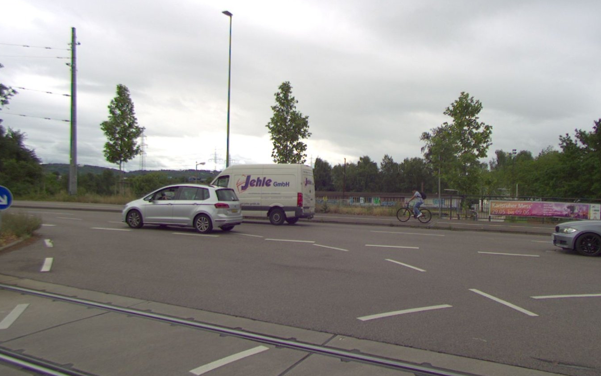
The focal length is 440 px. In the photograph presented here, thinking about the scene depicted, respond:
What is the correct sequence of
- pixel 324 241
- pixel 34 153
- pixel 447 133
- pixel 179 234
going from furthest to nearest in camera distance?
pixel 34 153
pixel 447 133
pixel 179 234
pixel 324 241

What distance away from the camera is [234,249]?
10.4 metres

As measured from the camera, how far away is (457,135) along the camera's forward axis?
23.5 m

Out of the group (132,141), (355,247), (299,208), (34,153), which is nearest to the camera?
(355,247)

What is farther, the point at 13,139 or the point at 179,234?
the point at 13,139

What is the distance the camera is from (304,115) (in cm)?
2815

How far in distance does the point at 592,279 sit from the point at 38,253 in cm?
1056

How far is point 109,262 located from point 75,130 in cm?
2871

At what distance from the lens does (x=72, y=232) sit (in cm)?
1273

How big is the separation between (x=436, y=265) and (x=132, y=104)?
93.9 feet

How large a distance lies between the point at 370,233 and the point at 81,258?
10.1m

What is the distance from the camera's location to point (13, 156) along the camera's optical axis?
131 ft

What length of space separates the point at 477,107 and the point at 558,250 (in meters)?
14.1

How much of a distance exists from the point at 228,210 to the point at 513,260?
840cm

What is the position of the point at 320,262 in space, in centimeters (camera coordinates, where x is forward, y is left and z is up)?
(873, -40, -143)

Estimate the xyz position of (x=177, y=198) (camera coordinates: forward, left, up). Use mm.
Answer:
(14746, 4068, -350)

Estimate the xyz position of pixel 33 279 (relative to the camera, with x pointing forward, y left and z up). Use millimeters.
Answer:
(6647, 3961, -1304)

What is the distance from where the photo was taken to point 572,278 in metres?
7.84

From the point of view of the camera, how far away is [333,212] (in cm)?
2577

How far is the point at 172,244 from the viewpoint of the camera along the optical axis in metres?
11.2

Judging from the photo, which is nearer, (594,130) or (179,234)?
(179,234)

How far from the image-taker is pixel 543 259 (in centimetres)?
1010

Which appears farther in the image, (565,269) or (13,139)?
(13,139)
